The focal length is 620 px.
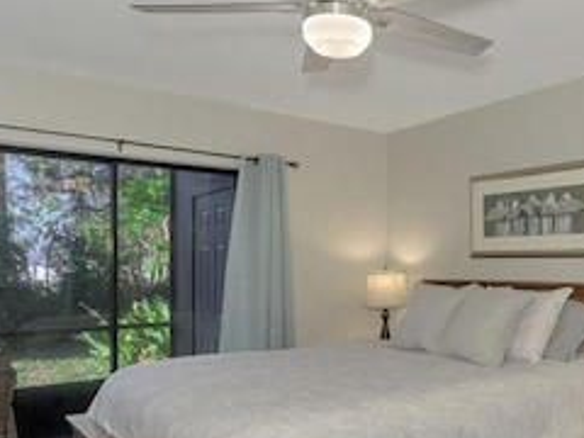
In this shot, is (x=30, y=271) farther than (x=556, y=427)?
Yes

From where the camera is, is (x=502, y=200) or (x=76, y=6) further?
(x=502, y=200)

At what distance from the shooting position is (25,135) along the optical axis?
3916 millimetres

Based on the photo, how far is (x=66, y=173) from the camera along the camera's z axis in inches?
163

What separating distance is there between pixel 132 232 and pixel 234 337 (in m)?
0.92

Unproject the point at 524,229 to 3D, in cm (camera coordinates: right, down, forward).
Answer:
(148, 7, 369)

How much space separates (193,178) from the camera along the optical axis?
4.58 metres

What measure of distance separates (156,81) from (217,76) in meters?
0.41

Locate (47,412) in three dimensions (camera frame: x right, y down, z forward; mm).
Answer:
(-1404, 1192, 4161)

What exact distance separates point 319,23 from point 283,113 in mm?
2763

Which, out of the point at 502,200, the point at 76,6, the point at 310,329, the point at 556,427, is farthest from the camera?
the point at 310,329

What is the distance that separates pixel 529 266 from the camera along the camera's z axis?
3662 millimetres

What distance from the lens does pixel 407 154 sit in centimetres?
482

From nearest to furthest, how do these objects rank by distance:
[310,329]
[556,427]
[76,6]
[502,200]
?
[556,427] < [76,6] < [502,200] < [310,329]

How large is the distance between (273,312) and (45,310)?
132 cm

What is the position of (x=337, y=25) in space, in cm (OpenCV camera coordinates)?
(15, -55, 183)

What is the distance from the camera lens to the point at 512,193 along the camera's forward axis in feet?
12.4

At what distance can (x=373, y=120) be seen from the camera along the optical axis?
185 inches

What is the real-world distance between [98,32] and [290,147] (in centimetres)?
163

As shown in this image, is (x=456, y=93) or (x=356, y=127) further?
(x=356, y=127)

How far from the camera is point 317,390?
8.07 ft

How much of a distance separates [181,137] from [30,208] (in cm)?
94

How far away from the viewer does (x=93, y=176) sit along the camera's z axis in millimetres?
4195
